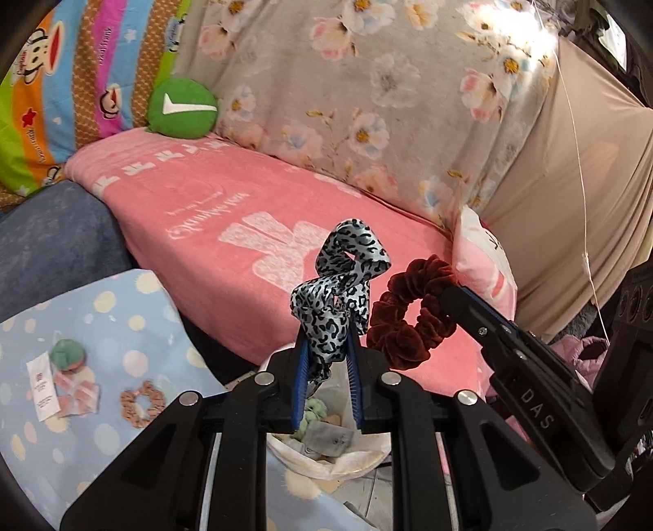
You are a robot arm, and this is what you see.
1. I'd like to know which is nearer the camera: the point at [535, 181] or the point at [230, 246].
point at [230, 246]
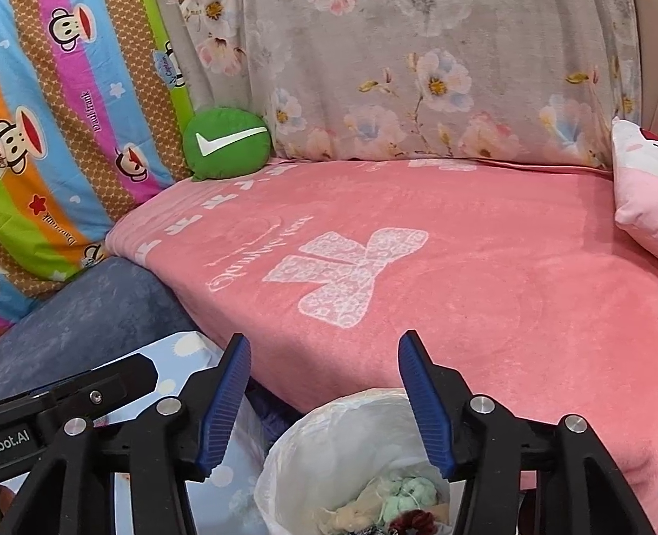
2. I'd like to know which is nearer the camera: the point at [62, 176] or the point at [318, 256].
point at [318, 256]
